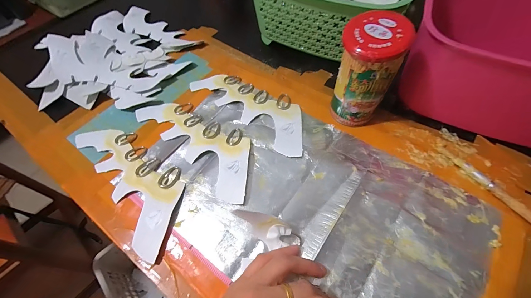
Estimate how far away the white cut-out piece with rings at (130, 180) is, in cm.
30.3
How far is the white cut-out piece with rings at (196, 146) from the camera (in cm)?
32.8
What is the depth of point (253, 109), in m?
0.36
